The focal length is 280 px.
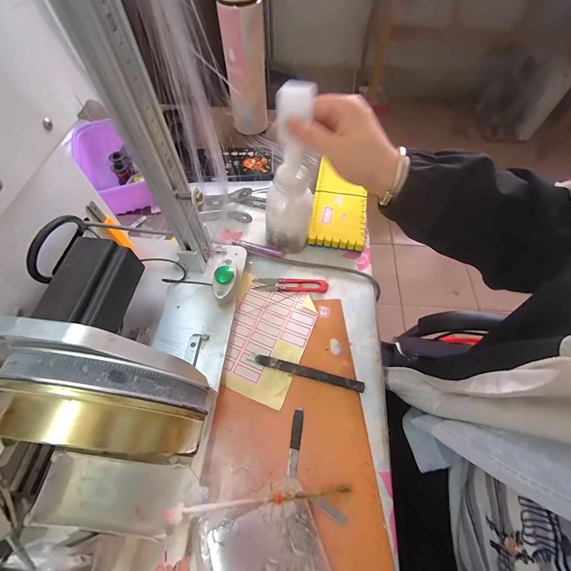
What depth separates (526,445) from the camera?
0.208 m

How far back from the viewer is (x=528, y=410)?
0.194m

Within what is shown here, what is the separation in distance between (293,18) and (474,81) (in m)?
1.054

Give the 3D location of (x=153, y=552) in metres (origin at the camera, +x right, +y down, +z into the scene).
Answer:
(-0.114, 0.231, 0.244)

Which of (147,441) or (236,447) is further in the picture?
(236,447)

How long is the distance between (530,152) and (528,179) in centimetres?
204.5

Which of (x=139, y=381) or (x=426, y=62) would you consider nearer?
(x=139, y=381)

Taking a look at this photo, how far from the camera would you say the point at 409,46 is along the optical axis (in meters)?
1.458

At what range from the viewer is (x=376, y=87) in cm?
178.1

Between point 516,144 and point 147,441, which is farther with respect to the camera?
point 516,144

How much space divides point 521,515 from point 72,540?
1.095ft

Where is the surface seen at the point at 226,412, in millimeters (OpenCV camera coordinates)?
(-66, 142, 316)

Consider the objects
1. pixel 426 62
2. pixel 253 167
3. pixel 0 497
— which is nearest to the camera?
pixel 0 497

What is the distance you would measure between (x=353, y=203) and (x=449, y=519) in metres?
0.411

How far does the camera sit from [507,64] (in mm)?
1424

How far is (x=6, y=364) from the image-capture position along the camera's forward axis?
0.475ft

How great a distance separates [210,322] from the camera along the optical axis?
0.346 m

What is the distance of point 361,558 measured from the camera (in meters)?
0.255

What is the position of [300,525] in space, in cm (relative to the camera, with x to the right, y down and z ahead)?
(1.4, 22.2, 26.3)

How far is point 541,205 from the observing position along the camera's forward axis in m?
0.268

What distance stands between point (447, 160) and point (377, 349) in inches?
8.74

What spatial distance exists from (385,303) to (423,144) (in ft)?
4.080

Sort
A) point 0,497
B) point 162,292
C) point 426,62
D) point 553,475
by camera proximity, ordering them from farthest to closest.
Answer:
point 426,62 → point 162,292 → point 553,475 → point 0,497
